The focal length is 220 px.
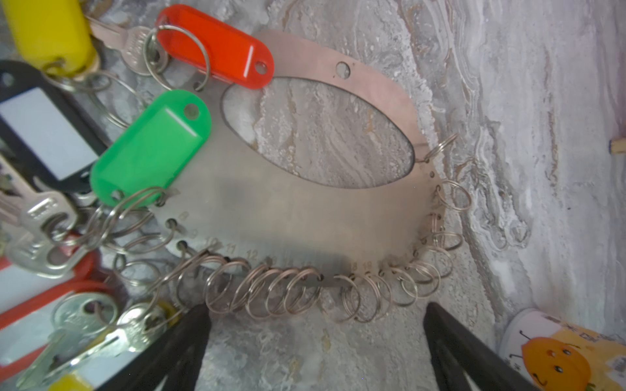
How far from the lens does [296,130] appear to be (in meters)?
0.115

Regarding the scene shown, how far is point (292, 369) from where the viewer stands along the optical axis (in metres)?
0.115

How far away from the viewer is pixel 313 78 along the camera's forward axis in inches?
4.65

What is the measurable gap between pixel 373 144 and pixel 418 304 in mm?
102

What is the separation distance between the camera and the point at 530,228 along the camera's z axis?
0.185 m

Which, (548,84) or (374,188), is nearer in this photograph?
(374,188)

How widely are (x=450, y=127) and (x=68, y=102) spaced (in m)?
0.201

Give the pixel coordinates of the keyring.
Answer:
(287, 220)

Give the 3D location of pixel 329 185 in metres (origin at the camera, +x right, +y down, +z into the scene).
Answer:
(0.008, -0.002, 0.122)

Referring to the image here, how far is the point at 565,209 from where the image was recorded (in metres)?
0.204

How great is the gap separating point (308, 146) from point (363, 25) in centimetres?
7.6

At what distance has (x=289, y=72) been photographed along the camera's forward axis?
0.113 meters

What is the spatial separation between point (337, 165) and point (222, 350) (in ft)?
0.339

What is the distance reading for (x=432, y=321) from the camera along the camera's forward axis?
0.088 meters

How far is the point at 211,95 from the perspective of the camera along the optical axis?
0.331 feet

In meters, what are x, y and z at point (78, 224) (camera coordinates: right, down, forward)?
(-0.091, 0.013, 0.085)

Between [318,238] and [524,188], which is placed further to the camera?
[524,188]

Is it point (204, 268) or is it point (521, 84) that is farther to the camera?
point (521, 84)
